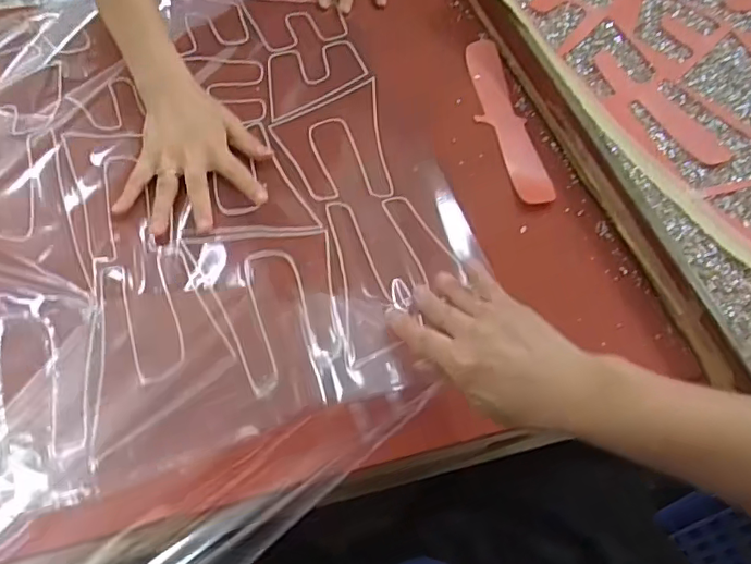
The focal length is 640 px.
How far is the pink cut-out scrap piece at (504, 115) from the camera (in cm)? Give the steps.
Edges: (469, 44), (535, 205)
Real size ≈ 17.9 cm
Size in the image = √((535 - 469)² + (205 - 44)²) = 174 px
Distance = focal length × real size / size in the image = 640 × 17.9 / 174 = 65.8 cm
